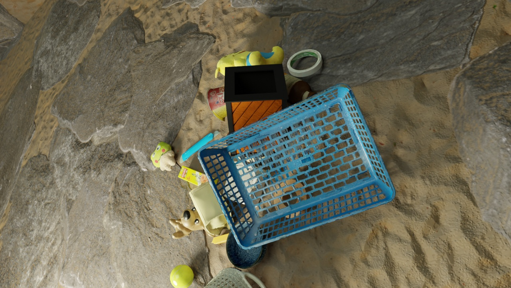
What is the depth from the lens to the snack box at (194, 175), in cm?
112.6
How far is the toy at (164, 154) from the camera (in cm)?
124.2
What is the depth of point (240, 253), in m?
0.890
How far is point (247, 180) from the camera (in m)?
0.926
